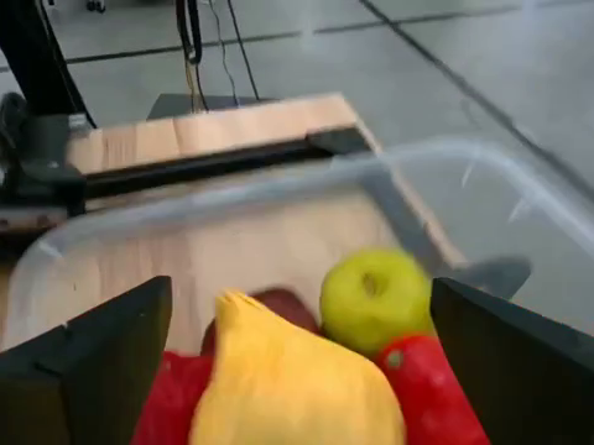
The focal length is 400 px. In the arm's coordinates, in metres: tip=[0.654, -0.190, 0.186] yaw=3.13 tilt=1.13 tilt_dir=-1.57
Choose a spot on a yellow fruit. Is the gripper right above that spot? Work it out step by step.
Yellow fruit: pixel (290, 378)
Going straight down, the gripper lands at: (297, 363)
Error right in the image ≈ -0.003 m
Error up in the image ≈ -0.005 m
Image right, in the arm's axes = (cos(yaw), sin(yaw)) = (cos(3.13), sin(3.13)) = (-1.000, 0.012)
Image up, in the arm's axes = (-sin(yaw), cos(yaw)) = (-0.012, -1.000)
Move = error right · image right + error up · image up = -0.003 · (-1.000, 0.012) + (-0.005) · (-0.012, -1.000) = (0.003, 0.005) m
Goal = tip + move = (0.654, -0.190) + (0.003, 0.005) = (0.657, -0.185) m
Distance to move = √(0.003² + 0.005²) = 0.006 m
Lined up (within 0.02 m)? 0.006 < 0.02, so yes
